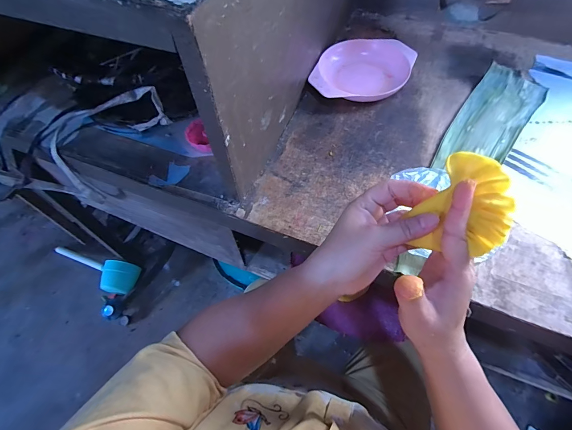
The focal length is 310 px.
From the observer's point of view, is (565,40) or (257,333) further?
(565,40)

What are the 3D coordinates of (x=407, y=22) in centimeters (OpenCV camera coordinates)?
(24.3, -38.3, 62.7)

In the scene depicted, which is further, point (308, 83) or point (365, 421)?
point (308, 83)

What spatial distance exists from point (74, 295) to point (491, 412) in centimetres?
125.6

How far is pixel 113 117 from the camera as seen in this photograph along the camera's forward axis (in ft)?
1.664

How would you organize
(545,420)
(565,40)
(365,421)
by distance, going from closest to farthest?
(365,421) < (565,40) < (545,420)

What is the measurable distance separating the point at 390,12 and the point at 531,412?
114.8 cm

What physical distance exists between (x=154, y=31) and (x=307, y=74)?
0.309 metres

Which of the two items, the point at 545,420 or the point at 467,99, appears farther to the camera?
the point at 545,420

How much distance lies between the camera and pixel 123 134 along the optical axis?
500 millimetres

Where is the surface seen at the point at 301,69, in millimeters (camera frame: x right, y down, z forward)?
(23, -221, 479)

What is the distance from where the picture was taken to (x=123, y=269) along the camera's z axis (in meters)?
1.110

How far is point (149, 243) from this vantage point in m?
1.294

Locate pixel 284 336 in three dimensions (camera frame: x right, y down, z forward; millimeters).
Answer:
(-1, 125, 322)

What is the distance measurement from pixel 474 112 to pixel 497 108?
0.122ft

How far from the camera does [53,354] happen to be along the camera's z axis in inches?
39.83

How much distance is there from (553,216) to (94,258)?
130.0 centimetres

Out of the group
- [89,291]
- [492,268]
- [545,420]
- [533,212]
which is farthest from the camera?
[89,291]

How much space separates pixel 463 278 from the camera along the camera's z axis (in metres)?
0.239

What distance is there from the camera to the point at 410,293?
207mm

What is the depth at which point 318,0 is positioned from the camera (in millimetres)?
446

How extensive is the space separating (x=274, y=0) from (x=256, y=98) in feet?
0.321

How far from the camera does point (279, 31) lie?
360 millimetres
